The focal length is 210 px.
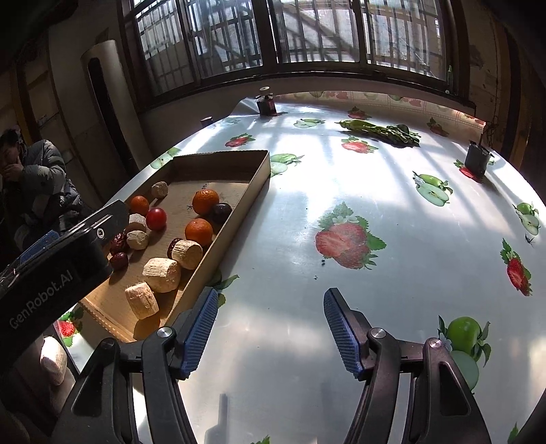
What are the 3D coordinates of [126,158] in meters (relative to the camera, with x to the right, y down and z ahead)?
(-1.281, -0.689, 1.462)

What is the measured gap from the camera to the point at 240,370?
13.3cm

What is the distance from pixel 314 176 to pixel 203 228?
0.178 m

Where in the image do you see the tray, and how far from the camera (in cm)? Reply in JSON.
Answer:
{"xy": [239, 218], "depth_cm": 23.2}

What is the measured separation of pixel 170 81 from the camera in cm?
142.6

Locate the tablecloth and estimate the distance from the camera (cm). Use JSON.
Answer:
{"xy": [341, 170], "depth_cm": 29.9}

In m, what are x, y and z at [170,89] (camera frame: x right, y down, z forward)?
(-0.911, -1.345, 1.424)

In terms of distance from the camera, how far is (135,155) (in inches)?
58.47

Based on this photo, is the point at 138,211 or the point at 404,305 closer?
the point at 404,305

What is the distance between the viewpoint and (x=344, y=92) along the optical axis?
0.526 m

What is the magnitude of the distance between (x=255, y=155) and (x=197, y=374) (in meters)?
0.293

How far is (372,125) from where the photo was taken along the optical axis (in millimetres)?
389

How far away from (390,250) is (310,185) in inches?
5.62

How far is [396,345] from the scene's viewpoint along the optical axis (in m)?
0.063

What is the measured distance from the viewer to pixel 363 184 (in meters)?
0.268

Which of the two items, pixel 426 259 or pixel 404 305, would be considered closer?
pixel 404 305

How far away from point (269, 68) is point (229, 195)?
4.459ft

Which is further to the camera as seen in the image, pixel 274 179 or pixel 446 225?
pixel 274 179

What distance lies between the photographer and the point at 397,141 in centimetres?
36.0
